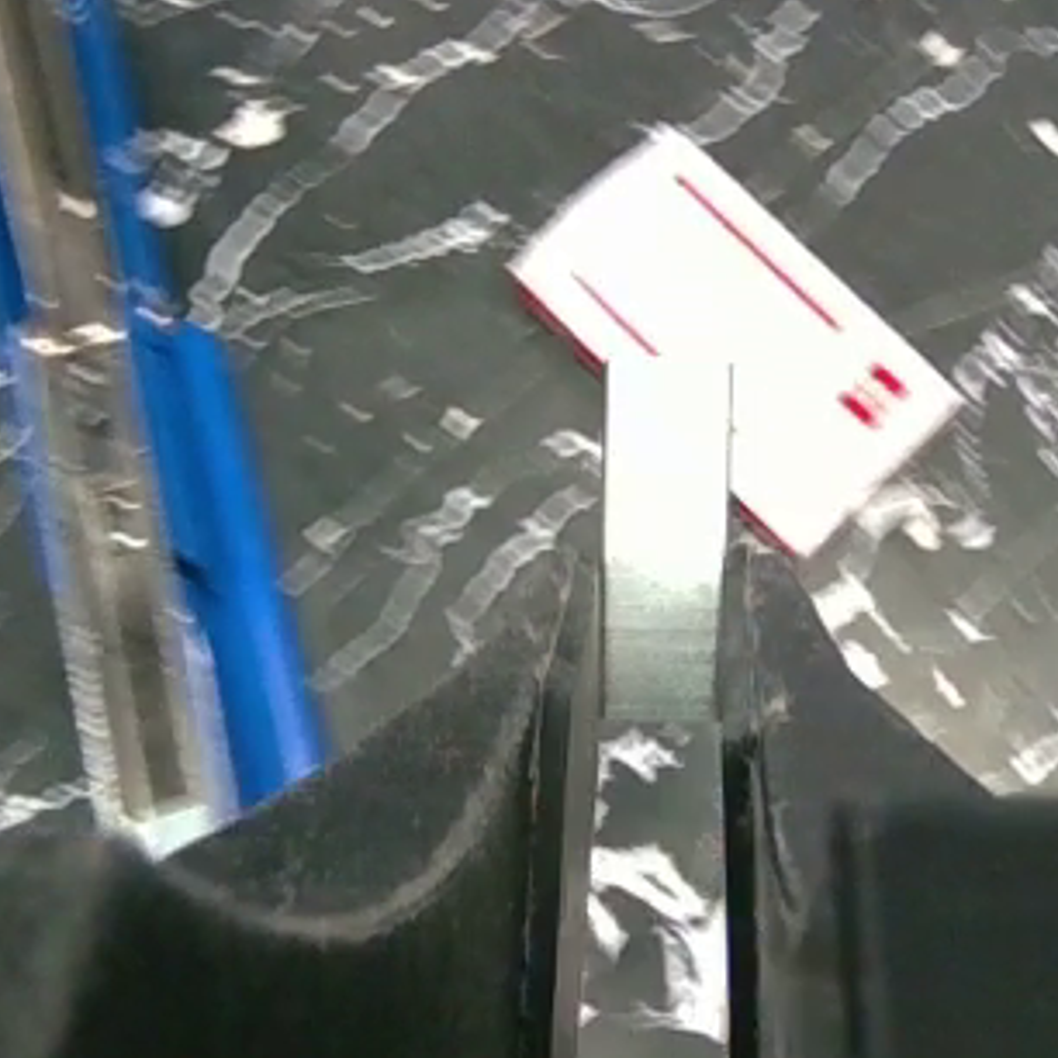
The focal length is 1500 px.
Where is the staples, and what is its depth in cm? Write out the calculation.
Position in the image: (665, 523)
Opposite edges: (660, 723), (670, 357)
Size in pixels = sqrt((670 - 660)^2 + (723 - 357)^2) = 366 px
Physical size: about 3.6 cm
Depth = focal length * physical size / size in pixels = 1500 * 3.6 / 366 = 14.8 cm
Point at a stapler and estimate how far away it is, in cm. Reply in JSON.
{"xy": [63, 254], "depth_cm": 24.2}
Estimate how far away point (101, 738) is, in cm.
21.7
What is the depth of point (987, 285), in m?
0.27
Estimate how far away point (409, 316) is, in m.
0.27
